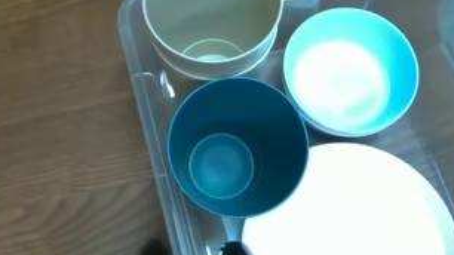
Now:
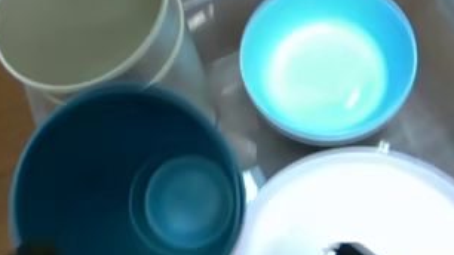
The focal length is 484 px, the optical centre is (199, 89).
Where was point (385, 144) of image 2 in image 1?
[375, 144]
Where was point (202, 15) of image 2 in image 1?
hidden
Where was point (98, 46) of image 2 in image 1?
[181, 28]
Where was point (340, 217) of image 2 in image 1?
[336, 194]
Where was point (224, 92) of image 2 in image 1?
hidden
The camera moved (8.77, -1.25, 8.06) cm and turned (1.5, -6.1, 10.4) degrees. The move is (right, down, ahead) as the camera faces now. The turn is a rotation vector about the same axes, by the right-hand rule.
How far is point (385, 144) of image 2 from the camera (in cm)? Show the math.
Same point in image 1: (375, 144)
Lens distortion: small
Without the rotation = (375, 144) rotated by (-1.5, 6.1, -10.4) degrees = (445, 121)
Shift in x = 445 - 385 = 60 px
Pixels from centre = 445 - 199 = 246 px
Depth = (focal length * move right - pixels from centre * move ahead) / shift = (484 * 8.77 - 246 * 8.06) / 60 = (4244.68 - 1982.76) / 60 = 2261.92 / 60 = 37.7 cm
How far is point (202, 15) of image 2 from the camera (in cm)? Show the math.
Same point in image 1: hidden, so can't triangulate
Depth by eye: about 36.5 cm
